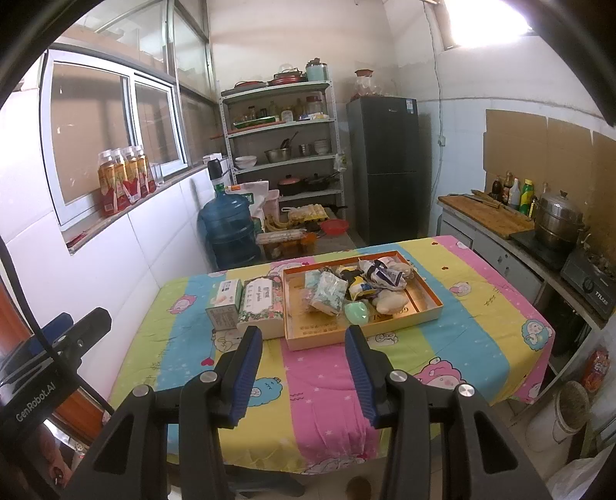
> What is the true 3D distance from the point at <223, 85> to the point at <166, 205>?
about 190 cm
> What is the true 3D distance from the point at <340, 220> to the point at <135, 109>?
about 135 cm
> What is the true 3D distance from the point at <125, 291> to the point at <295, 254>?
about 91 cm
